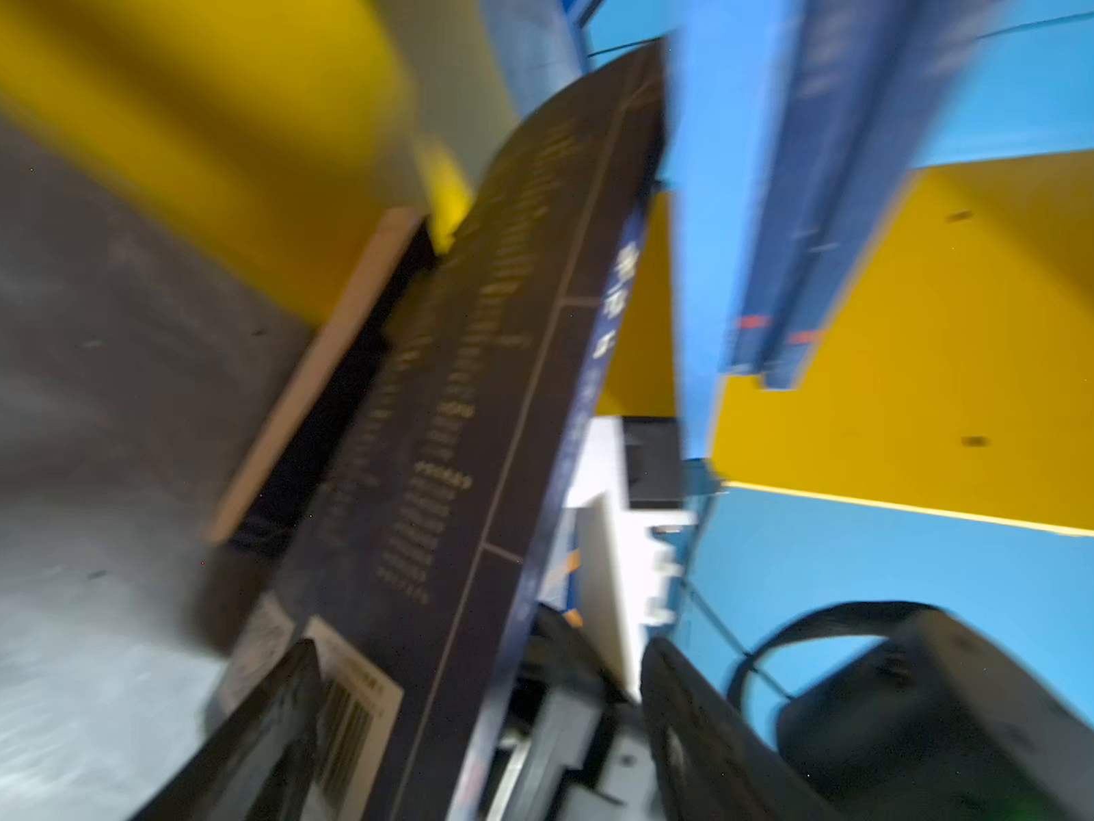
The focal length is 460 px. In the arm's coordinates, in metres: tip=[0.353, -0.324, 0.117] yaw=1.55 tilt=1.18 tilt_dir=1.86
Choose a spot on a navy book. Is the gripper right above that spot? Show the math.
Navy book: at (407, 579)
Going straight down, the gripper lands at: (159, 565)
Offset right in the image ≈ -0.001 m
Offset up in the image ≈ 0.017 m (measured in the arm's xy plane; from this camera angle, the point appears below the landing spot)
Image right, in the arm's axes = (cos(yaw), sin(yaw)) = (cos(1.55), sin(1.55)) = (0.021, 1.000)
Image up, in the arm's axes = (-sin(yaw), cos(yaw)) = (-1.000, 0.021)
Move = offset right × image right + offset up × image up = -0.001 × (0.021, 1.000) + 0.017 × (-1.000, 0.021) = (-0.017, -0.001) m
Target = tip + move = (0.353, -0.324) + (-0.017, -0.001) = (0.336, -0.325) m
Distance to move = √((-0.017)² + (-0.001)²) = 0.017 m
Lined up (within 0.02 m)? 0.017 < 0.02, so yes
